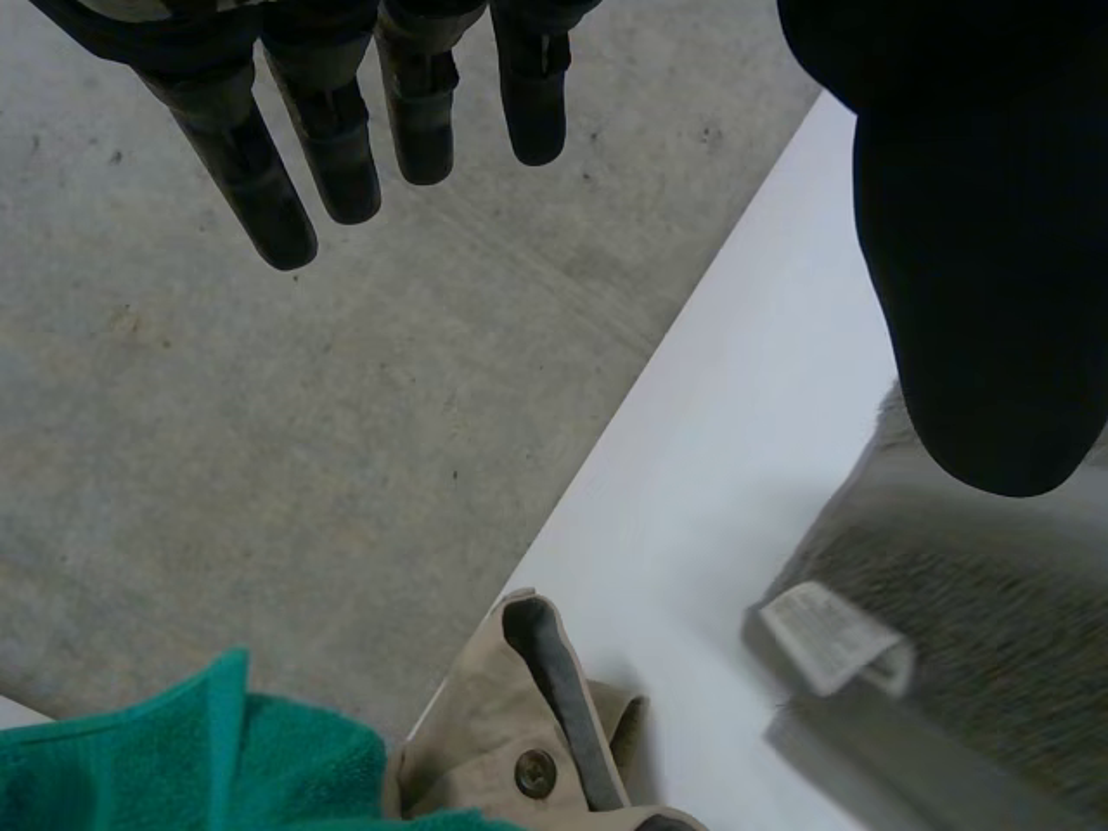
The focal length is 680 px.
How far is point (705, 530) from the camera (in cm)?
37.9
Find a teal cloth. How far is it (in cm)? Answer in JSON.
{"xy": [210, 757], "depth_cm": 27.9}
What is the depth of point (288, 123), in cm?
59.2
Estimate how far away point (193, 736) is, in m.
0.290
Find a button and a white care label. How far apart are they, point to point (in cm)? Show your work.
Button: pixel (537, 771), depth ≈ 27.4 cm
White care label: pixel (833, 641), depth ≈ 25.1 cm
Gap in the image plane ≈ 12.6 cm
Depth gap = 27.4 - 25.1 = 2.3 cm
Distance = √(gap in the image plane² + depth gap²) = √(12.6² + 2.3²) = 12.8 cm
